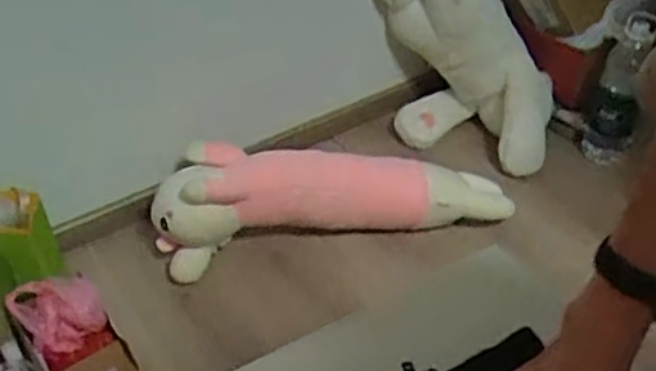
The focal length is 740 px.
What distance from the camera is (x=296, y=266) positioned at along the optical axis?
1.47 meters

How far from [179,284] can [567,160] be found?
0.87 metres

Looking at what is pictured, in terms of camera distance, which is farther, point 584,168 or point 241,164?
point 584,168

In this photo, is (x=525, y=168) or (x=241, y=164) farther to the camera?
(x=525, y=168)

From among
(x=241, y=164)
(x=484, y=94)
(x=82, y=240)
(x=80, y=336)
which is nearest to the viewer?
(x=80, y=336)

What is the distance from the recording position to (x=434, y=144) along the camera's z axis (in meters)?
1.68

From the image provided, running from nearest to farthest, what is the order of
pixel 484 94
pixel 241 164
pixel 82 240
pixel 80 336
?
pixel 80 336
pixel 241 164
pixel 82 240
pixel 484 94

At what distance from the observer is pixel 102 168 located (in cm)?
140.2

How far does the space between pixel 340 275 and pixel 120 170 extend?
0.48 m

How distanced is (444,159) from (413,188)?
0.17 meters

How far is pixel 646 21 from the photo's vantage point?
145.3 centimetres

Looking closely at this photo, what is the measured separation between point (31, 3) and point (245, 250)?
62.7cm

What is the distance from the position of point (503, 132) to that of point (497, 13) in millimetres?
259

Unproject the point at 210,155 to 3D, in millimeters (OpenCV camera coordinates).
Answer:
(-231, -59, 1463)

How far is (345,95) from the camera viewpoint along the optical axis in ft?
5.96

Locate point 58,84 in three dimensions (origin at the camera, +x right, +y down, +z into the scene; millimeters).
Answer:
(-410, -154, 1136)

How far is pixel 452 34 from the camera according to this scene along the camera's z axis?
1.55 meters

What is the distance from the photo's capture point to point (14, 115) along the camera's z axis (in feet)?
3.92

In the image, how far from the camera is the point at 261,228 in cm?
141.1

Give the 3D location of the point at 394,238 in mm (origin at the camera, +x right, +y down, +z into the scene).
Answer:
(136, 109, 1515)

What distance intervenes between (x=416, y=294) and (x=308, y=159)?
636mm

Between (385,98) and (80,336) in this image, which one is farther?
(385,98)

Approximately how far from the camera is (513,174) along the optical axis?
1605 millimetres
